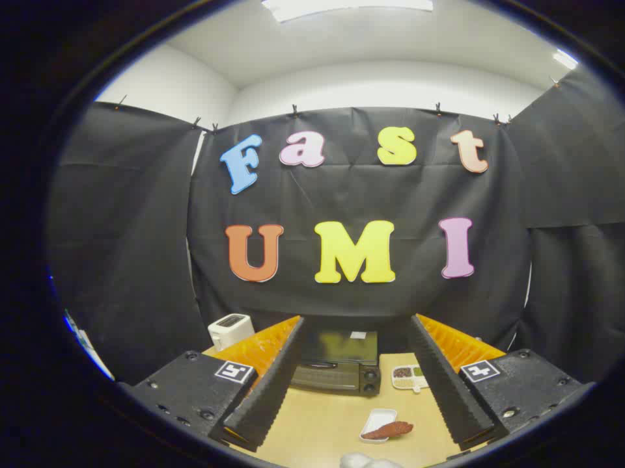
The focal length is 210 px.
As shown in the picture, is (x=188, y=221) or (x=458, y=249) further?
(x=188, y=221)

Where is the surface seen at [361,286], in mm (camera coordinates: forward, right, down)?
(864, 206, 265)

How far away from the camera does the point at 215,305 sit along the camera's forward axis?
3.348ft

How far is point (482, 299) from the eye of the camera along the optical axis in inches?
26.42

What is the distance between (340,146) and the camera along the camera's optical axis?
3.120ft

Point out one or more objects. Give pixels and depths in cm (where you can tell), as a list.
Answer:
- toaster oven (338, 362): 46.6 cm
- tabletop (327, 422)
- divided dish (410, 377): 50.2 cm
- white toaster (229, 329): 73.9 cm
- small tray (377, 424)

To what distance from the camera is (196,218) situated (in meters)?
1.057

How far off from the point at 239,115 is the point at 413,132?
1.180m

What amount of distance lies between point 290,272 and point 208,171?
0.843 m

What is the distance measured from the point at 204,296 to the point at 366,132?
134.1cm

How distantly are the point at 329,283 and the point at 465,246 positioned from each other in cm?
64.0

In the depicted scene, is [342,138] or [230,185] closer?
[342,138]

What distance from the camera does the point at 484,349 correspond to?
64 millimetres

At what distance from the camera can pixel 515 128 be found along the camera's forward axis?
1.910ft

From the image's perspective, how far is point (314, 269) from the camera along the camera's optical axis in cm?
92.6

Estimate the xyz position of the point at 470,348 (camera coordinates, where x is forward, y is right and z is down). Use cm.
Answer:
(7.0, 7.8, 7.2)

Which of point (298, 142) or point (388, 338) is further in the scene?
point (298, 142)

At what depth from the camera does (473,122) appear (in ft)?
2.472
